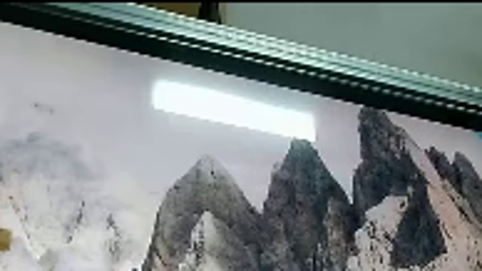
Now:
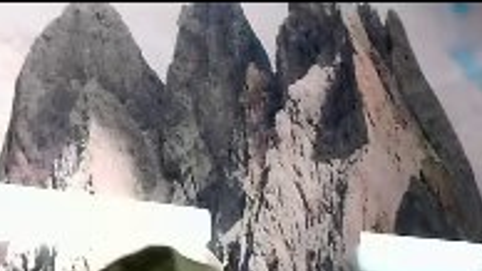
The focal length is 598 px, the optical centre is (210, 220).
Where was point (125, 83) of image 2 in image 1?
[232, 215]
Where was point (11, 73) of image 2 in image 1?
[153, 210]
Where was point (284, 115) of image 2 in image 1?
[362, 232]
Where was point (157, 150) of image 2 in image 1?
[256, 258]
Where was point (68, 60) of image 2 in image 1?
[191, 201]
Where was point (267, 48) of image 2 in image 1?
[344, 186]
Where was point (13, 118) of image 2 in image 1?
[154, 237]
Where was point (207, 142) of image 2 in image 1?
[296, 253]
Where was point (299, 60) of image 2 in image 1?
[373, 193]
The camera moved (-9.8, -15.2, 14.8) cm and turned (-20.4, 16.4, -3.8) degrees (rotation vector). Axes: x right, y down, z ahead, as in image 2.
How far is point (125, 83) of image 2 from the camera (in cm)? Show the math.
Same point in image 1: (232, 215)
Lens distortion: small
Without the rotation = (232, 215) rotated by (20.4, -16.4, 3.8) degrees = (59, -18)
Shift in y = -18 - 83 = -101 px
Pixels from centre = -18 - 220 = -238 px
Depth = (focal length * move down - pixels from centre * move ahead) / shift = (598 * (-15.2) - (-238) * 14.8) / (-101) = (-9089.6 - (-3522.4)) / (-101) = -5567.2 / (-101) = 55.1 cm
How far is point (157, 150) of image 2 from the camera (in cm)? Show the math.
Same point in image 1: (256, 258)
Lens distortion: small
Without the rotation = (256, 258) rotated by (20.4, -16.4, 3.8) degrees = (84, 34)
Shift in y = 34 - 150 = -116 px
Pixels from centre = 34 - 220 = -186 px
Depth = (focal length * move down - pixels from centre * move ahead) / shift = (598 * (-15.2) - (-186) * 14.8) / (-116) = (-9089.6 - (-2752.8)) / (-116) = -6336.8 / (-116) = 54.6 cm
